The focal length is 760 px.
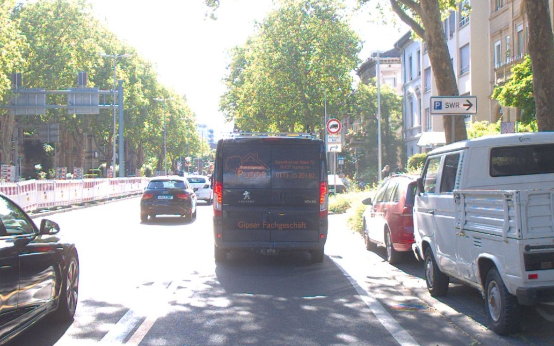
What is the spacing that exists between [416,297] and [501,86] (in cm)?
3023

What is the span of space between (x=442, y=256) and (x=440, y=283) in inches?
15.4

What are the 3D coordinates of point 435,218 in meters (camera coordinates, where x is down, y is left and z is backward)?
(0.54, -1.97, -9.39)

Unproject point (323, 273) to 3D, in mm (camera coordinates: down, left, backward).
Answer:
(1507, -728, -11824)

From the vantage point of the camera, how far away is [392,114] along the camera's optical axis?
7169cm

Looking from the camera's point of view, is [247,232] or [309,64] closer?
[247,232]

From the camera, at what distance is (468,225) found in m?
8.05

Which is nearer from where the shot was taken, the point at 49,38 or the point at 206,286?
the point at 206,286

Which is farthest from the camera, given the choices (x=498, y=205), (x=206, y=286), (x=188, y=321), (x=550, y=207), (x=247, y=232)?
(x=247, y=232)

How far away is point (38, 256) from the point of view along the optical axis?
6.50 meters

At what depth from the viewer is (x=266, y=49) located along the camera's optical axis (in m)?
72.0

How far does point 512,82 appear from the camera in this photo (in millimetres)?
31365

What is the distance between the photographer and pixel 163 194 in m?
24.0

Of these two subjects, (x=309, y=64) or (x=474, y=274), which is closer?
(x=474, y=274)

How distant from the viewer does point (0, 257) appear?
19.5 feet

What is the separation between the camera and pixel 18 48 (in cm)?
5127

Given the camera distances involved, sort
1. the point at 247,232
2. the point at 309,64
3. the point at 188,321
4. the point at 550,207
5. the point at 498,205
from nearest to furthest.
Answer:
the point at 550,207 → the point at 498,205 → the point at 188,321 → the point at 247,232 → the point at 309,64

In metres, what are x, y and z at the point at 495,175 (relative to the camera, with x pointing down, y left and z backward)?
(0.03, -2.44, -8.41)

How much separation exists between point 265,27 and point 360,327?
201 feet

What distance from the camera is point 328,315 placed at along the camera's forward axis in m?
8.39

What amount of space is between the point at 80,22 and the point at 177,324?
6153 centimetres

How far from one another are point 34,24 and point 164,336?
58588mm

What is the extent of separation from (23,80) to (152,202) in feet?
132
